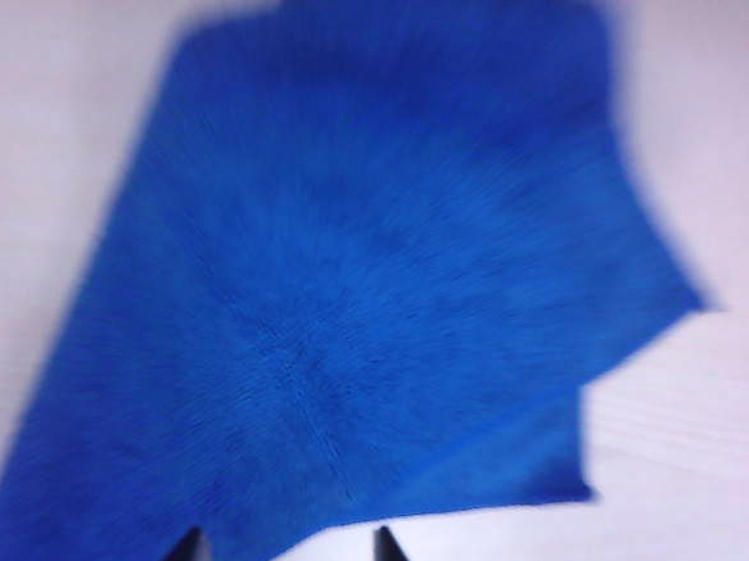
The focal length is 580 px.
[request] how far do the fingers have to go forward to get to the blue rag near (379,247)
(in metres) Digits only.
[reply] 0.130
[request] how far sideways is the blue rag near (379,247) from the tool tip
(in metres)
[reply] right 0.019
